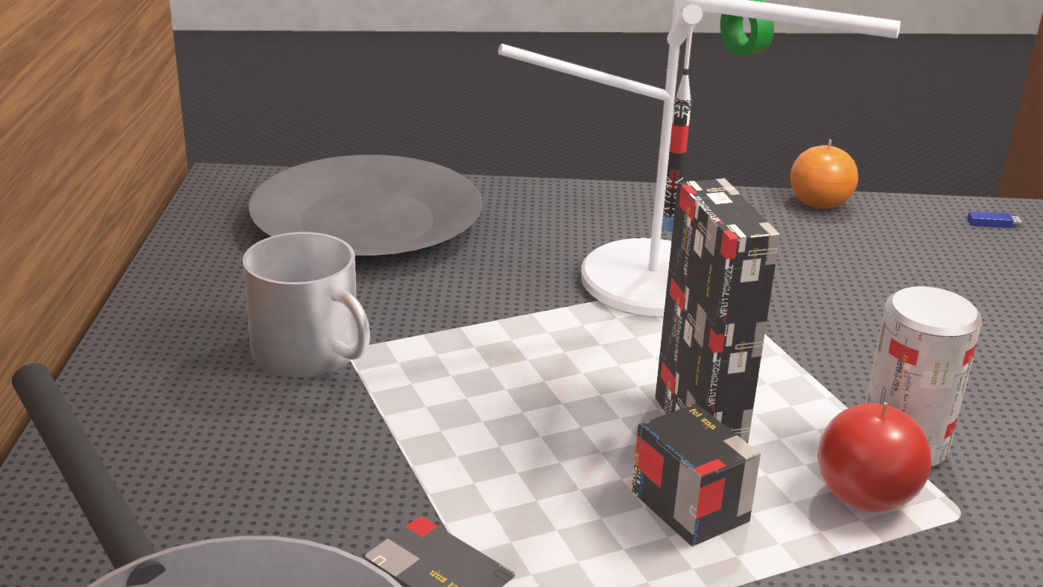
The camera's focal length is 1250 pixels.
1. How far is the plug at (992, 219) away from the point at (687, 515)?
About 61.8 centimeters
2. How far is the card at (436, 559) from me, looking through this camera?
About 81.5 centimeters
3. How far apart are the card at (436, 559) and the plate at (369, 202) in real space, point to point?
About 53.4 centimeters
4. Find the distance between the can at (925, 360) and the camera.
About 86.7 centimeters
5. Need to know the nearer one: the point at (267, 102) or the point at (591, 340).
The point at (591, 340)
